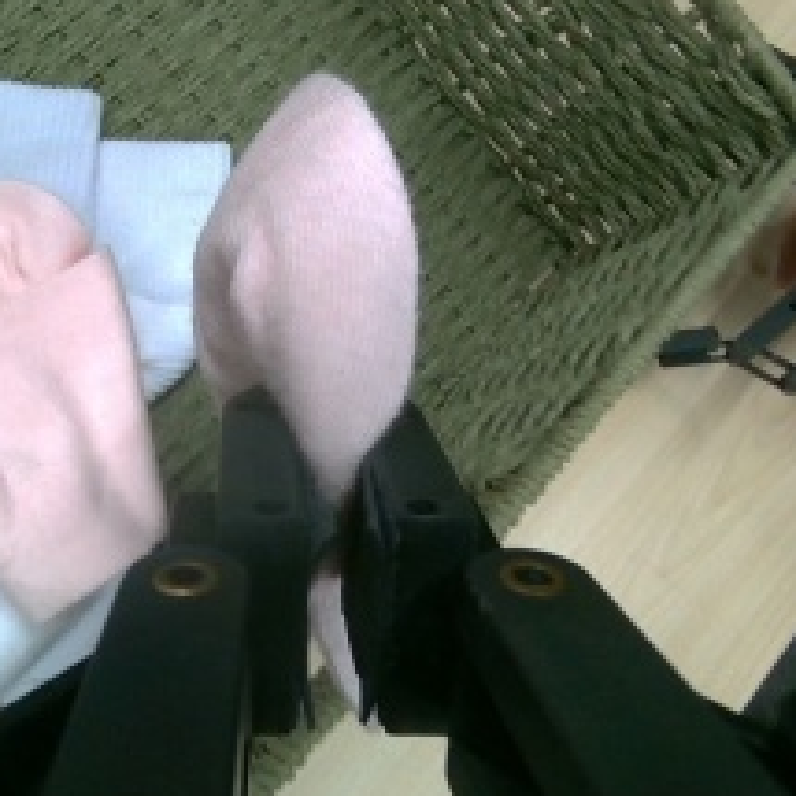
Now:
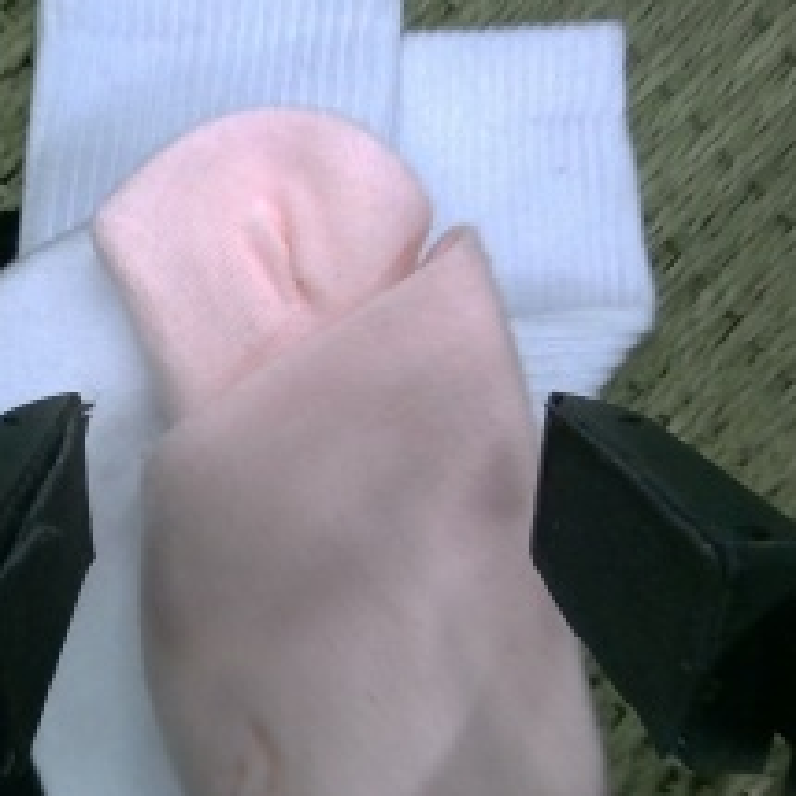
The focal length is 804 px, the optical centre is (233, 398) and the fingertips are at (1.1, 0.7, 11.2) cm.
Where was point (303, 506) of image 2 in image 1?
[12, 374]
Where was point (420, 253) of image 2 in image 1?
[81, 257]
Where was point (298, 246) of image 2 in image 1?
[18, 250]
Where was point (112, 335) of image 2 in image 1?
out of view
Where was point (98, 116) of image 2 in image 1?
out of view
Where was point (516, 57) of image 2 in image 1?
[168, 157]
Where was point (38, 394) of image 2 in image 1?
out of view
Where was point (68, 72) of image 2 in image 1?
out of view
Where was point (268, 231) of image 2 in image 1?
[3, 242]
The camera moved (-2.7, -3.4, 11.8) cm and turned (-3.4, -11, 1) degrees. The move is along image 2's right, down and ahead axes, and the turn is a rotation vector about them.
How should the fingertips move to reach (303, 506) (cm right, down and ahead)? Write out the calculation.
Match in image 1: (12, 374)
Lens distortion: small
With the camera's turn undone = (12, 374) rotated by (3.4, 11, -1) degrees = (170, 330)
Disparity in y = 330 - 506 = -176 px
Pixels from centre = 330 - 398 = -68 px
Depth = (focal length · move down - pixels from centre · move ahead) / disparity = (804 · (-3.4) - (-68) · 11.8) / (-176) = (-2733.6 - (-802.4)) / (-176) = -1931.2 / (-176) = 11.0 cm
Right of the camera = (x - centre x) · depth / focal length = (303 - 233) · 11.0 / 804 = 1.0 cm
Down from the camera = (y - centre y) · depth / focal length = (506 - 398) · 11.0 / 804 = 1.5 cm
From the fingertips = (right, down, depth) - fingertips = (1.0, 1.5, 11.0) - (1.1, 0.7, 11.2) = (-0.1, 0.8, -0.2) cm
Between the fingers? yes
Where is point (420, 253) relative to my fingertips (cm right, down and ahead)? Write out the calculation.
Match in image 1: (81, 257)
Lens distortion: small
With the camera's turn undone = (81, 257) rotated by (3.4, 11, -1) degrees = (233, 211)
Disparity in x = 233 - 420 = -187 px
Pixels from centre = 233 - 233 = 0 px
Depth = (focal length · move right - pixels from centre · move ahead) / disparity = (804 · (-2.7) - 0 · 11.8) / (-187) = (-2170.8 - 0) / (-187) = -2170.8 / (-187) = 11.6 cm
Right of the camera = (x - centre x) · depth / focal length = (420 - 233) · 11.6 / 804 = 2.7 cm
Down from the camera = (y - centre y) · depth / focal length = (253 - 398) · 11.6 / 804 = -2.1 cm
From the fingertips = (right, down, depth) - fingertips = (2.7, -2.1, 11.6) - (1.1, 0.7, 11.2) = (1.6, -2.8, 0.4) cm
Between the fingers? no
